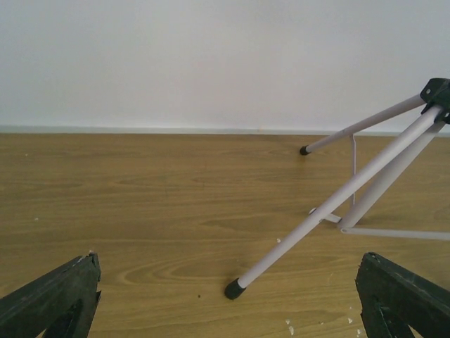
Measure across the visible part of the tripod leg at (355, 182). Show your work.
Actual span ≈ 30.4 cm
Edges: (227, 296), (438, 109)
Span in the image = √((438 - 227)² + (296 - 109)²) = 282 px
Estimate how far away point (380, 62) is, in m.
0.56
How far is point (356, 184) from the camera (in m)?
0.28
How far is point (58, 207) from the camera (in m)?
0.41
